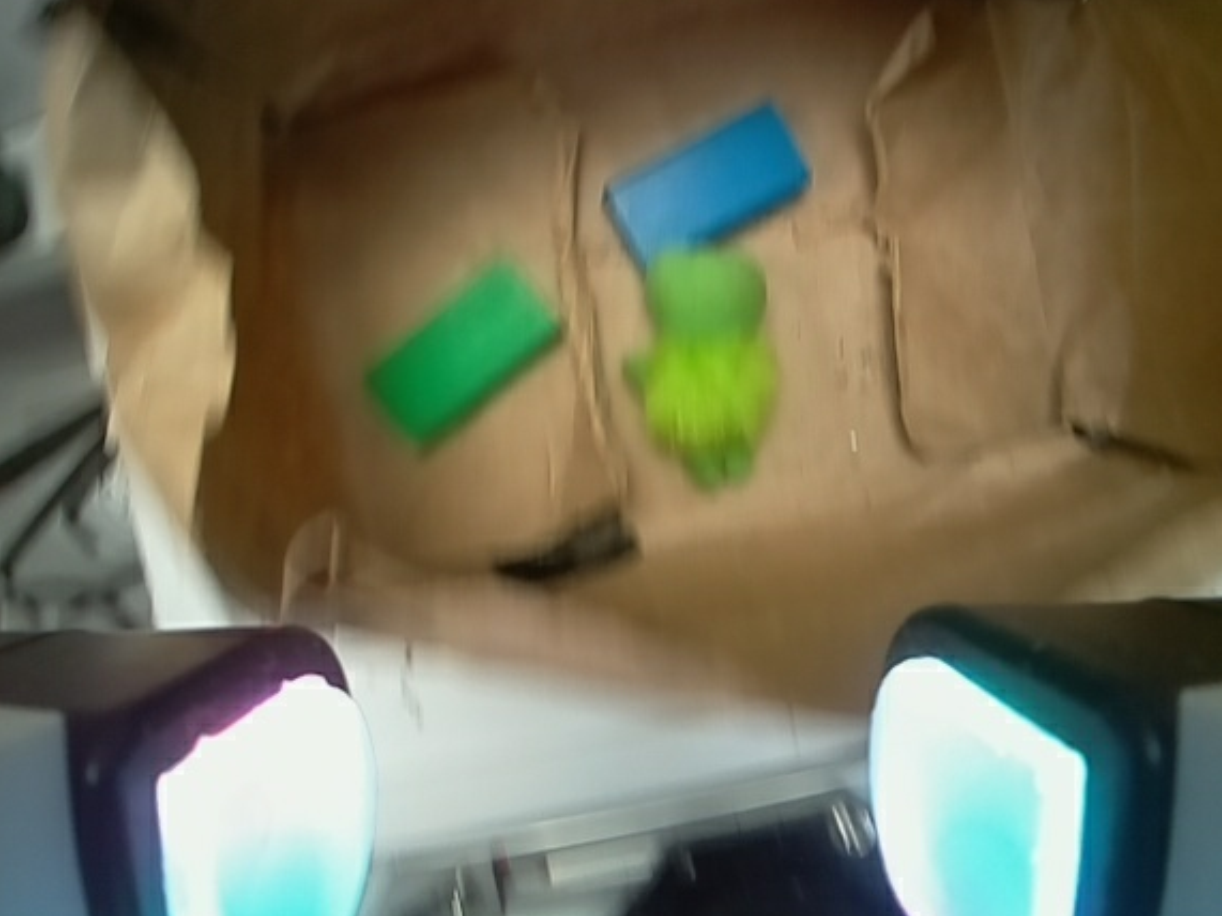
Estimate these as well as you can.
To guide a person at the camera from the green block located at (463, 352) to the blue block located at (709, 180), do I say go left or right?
right

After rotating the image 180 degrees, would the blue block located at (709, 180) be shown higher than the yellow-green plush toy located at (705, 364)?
no

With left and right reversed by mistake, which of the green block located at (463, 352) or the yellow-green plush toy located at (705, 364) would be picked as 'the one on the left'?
the yellow-green plush toy

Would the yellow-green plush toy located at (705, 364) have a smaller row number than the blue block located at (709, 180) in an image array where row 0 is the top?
no

